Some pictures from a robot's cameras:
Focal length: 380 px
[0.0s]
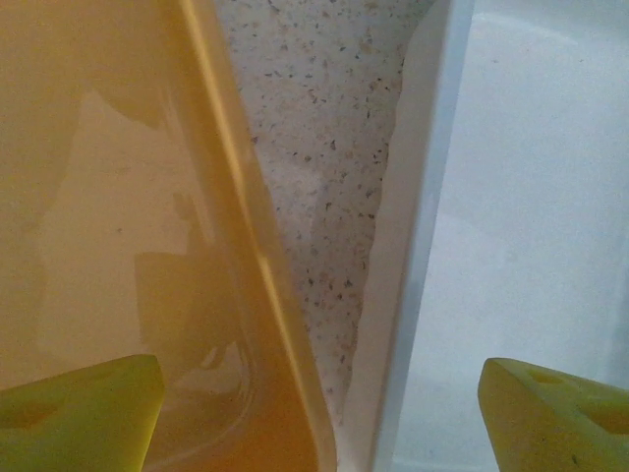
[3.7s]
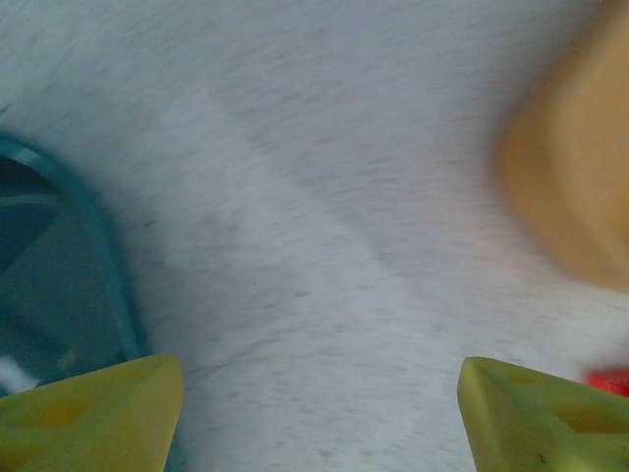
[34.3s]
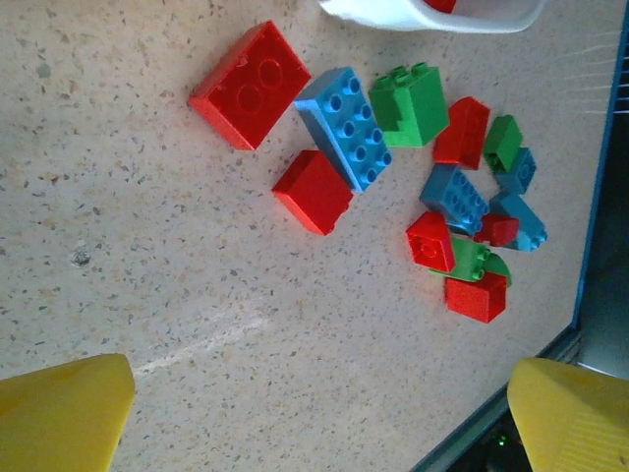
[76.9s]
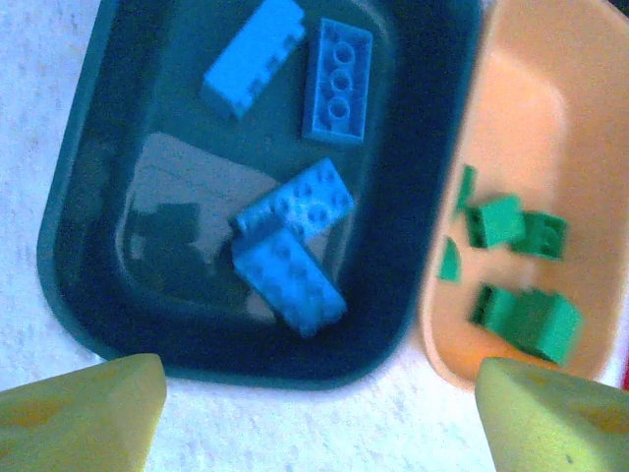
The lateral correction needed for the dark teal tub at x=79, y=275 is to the left.
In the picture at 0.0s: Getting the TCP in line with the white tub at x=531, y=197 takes 0.097 meters to the right and 0.009 meters up.
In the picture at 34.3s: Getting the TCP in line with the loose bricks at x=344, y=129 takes 0.012 meters to the right and 0.030 meters up.
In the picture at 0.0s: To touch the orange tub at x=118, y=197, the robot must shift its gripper 0.077 meters to the left, 0.020 meters up and 0.066 meters forward.
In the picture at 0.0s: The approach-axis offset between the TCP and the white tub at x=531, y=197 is 0.099 meters.
